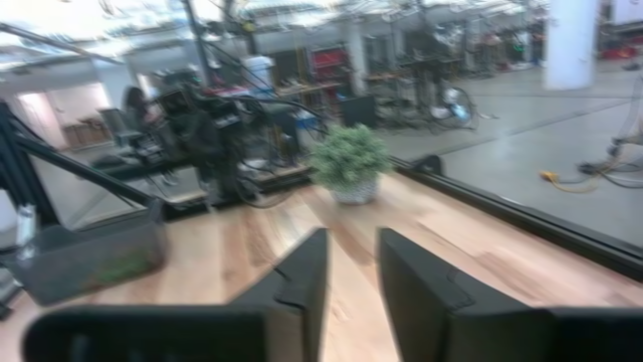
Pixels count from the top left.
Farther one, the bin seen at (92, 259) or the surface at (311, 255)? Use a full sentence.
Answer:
As for the bin seen at (92, 259) and the surface at (311, 255), the farther away is the bin seen at (92, 259).
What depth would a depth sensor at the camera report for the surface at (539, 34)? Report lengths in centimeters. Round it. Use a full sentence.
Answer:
Relative to the camera, the surface at (539, 34) sits at a depth of 425 centimeters.
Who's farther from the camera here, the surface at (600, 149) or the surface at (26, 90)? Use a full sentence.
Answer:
Of the surface at (600, 149) and the surface at (26, 90), the more distant from the viewpoint is the surface at (26, 90).
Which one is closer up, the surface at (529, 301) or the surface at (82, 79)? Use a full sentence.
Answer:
Of the surface at (529, 301) and the surface at (82, 79), the shallower in depth is the surface at (529, 301).
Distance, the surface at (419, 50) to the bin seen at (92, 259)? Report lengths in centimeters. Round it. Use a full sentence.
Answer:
The segment joining the surface at (419, 50) and the bin seen at (92, 259) has a length of 451 centimeters.
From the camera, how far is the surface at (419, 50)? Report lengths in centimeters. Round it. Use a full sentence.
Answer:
The surface at (419, 50) appears at a camera distance of 427 centimeters.
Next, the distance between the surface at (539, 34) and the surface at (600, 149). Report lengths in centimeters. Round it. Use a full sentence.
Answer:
Between the surface at (539, 34) and the surface at (600, 149), the distance is 214 centimeters.
